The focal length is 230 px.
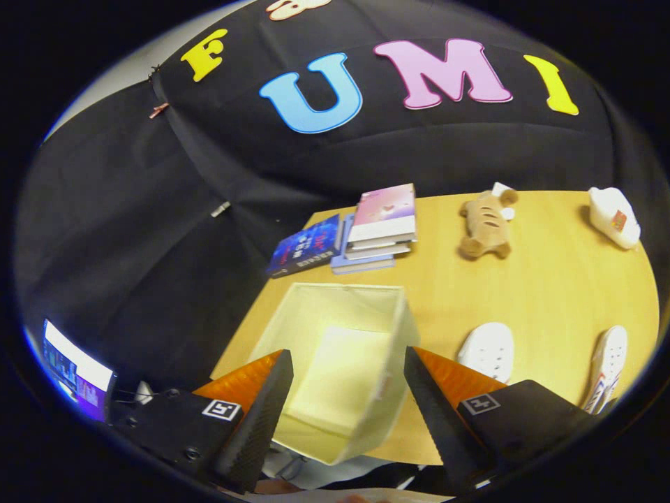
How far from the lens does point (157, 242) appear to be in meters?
0.75

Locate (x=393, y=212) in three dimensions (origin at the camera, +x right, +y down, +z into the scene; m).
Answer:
(0.146, -0.114, 0.550)

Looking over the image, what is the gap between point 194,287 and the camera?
2.764 ft

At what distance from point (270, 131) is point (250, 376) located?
90.2 centimetres

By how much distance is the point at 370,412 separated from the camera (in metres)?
0.18

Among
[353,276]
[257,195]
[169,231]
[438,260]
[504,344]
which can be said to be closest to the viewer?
[504,344]

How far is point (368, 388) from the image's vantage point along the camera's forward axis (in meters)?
0.31

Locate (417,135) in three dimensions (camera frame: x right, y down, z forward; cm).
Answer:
(24.9, -41.7, 59.6)

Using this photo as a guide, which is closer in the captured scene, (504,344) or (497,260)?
(504,344)

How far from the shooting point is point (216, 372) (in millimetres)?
473

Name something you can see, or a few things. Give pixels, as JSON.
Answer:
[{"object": "tabletop", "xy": [559, 293]}]

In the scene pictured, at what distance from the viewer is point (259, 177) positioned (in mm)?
955

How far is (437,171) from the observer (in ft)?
2.18

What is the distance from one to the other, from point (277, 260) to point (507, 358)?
666 mm

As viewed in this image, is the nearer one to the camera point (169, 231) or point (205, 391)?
point (205, 391)

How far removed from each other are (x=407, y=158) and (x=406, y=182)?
106mm

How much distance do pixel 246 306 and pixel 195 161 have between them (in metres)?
0.84

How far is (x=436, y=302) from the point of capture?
0.41m
